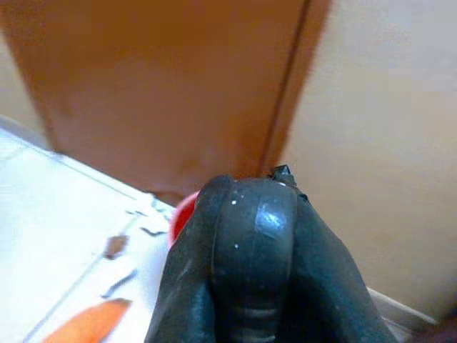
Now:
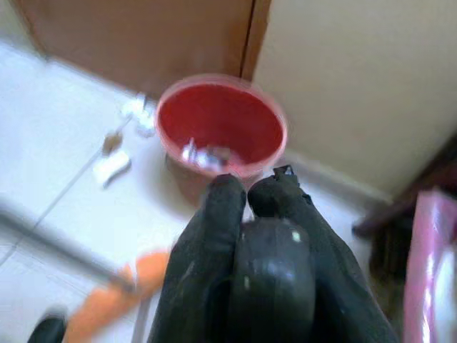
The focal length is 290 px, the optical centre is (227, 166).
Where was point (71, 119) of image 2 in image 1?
[76, 218]
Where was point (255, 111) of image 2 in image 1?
hidden
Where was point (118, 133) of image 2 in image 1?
[123, 234]
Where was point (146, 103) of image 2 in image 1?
[154, 201]
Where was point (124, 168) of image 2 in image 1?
[129, 276]
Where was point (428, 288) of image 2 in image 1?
out of view
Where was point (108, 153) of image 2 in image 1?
[112, 256]
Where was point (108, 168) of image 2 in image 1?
[112, 274]
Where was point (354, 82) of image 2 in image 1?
[380, 198]
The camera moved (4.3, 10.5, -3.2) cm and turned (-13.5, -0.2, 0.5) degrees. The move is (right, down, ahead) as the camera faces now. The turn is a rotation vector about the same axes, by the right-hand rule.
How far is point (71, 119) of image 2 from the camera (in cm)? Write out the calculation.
In image 1: (76, 218)
Lens distortion: small
Without the rotation = (76, 218) rotated by (13.5, 0.2, -0.5) degrees = (80, 150)
Shift in y = 150 − 119 = 31 px
Pixels from centre = 150 − 166 = -16 px
Depth = (focal length × move down − pixels from centre × move ahead) / shift = (290 × 10.5 − (-16) × (-3.2)) / 31 = (3045 − 51.2) / 31 = 2993.8 / 31 = 96.6 cm
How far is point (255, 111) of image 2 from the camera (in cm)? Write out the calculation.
In image 1: hidden, so can't triangulate
Depth by eye ≈ 75.4 cm
